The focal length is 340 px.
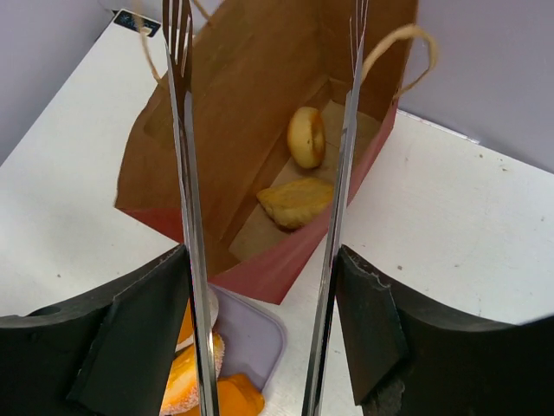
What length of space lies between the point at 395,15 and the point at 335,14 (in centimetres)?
7.0

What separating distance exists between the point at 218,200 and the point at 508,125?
39.6 cm

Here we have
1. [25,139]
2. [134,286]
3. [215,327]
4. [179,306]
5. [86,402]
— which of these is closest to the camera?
[86,402]

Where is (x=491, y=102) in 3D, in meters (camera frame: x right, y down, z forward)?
(0.275, -0.142, 0.430)

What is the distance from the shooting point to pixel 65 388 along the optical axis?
0.064 metres

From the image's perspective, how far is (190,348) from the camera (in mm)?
414

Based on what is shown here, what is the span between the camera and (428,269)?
45.7cm

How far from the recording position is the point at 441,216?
1.558 feet

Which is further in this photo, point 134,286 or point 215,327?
point 215,327

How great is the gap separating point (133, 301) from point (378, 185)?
459 millimetres

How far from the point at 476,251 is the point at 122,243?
1.728 ft

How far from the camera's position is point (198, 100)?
0.307 metres

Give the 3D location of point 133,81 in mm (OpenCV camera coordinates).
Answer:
(-272, -248, 636)

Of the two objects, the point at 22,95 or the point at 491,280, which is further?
the point at 22,95

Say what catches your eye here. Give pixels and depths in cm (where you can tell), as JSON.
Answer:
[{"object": "ring donut", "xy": [305, 136]}, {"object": "flat tan pastry", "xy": [296, 201], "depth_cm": 46.0}, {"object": "bag", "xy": [242, 87], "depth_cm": 35.3}]

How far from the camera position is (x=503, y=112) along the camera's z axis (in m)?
0.434

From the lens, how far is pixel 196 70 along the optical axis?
28.8 cm

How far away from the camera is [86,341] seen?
6.7 cm
